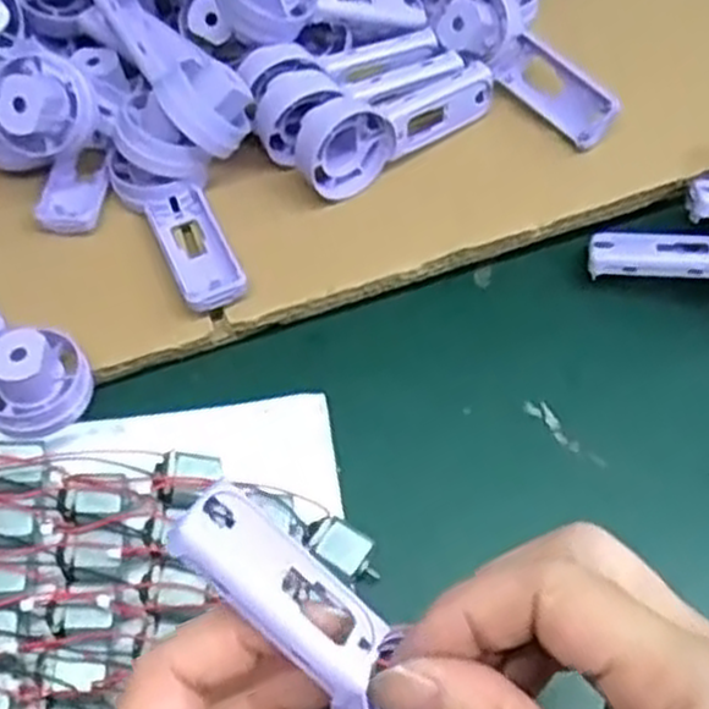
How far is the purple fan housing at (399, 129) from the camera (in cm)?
39.5
